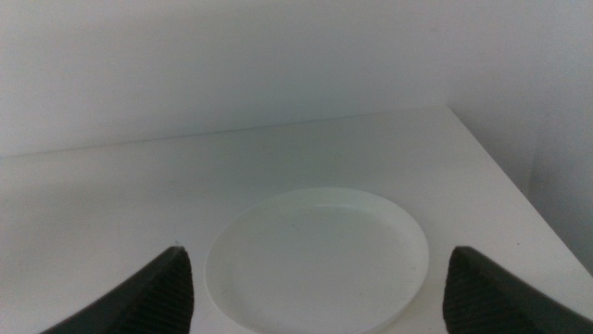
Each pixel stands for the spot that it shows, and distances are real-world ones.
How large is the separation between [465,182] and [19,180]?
580 millimetres

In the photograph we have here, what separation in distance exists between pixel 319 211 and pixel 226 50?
0.963 ft

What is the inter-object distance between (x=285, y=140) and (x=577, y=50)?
389mm

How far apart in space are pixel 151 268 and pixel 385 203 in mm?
319

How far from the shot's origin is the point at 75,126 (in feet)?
2.14

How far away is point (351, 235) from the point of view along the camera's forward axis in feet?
1.27

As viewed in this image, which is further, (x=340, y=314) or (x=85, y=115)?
(x=85, y=115)

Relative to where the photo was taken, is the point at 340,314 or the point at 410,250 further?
the point at 410,250

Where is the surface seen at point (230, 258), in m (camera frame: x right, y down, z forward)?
(-0.059, 0.082, 0.372)

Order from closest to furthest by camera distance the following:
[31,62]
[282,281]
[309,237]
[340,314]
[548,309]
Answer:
[548,309], [340,314], [282,281], [309,237], [31,62]

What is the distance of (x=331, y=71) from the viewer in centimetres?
60.7

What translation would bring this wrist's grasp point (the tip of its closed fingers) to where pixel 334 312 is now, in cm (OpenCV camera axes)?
(2.1, 7.7, 19.5)

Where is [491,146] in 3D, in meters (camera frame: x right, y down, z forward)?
(0.310, -0.032, 0.670)

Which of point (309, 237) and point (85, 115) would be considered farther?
point (85, 115)

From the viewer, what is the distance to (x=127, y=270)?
38.8 centimetres

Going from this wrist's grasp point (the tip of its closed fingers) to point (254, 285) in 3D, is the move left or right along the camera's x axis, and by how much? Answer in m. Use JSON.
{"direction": "left", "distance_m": 0.041}

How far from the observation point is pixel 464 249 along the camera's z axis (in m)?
0.11

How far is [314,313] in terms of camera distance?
1.033 feet

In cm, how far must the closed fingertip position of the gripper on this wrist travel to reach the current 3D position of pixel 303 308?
21.5

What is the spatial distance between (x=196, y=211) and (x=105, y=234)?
96 mm

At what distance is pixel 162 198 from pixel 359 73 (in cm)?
32.2

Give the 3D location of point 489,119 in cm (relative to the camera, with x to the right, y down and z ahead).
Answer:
(29.5, -7.2, 64.5)

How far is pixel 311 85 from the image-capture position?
0.62 meters

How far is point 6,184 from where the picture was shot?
0.58 m

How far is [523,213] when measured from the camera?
0.39 meters

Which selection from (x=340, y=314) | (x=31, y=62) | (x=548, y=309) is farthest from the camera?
(x=31, y=62)

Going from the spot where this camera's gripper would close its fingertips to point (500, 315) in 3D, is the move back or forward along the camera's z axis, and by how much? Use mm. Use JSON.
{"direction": "back", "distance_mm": 29}
